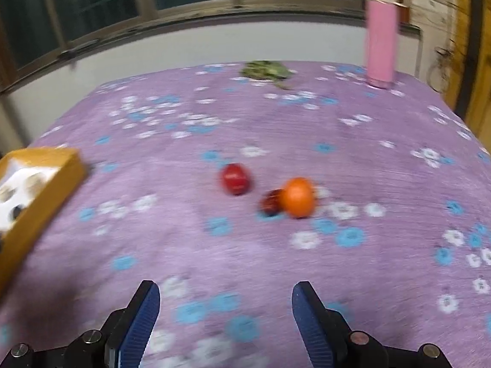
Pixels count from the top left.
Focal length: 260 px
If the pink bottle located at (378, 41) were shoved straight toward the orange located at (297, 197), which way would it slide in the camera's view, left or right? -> Left.
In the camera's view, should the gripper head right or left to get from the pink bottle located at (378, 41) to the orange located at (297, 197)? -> Left.
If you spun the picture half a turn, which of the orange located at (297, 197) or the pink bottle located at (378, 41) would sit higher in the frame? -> The orange.
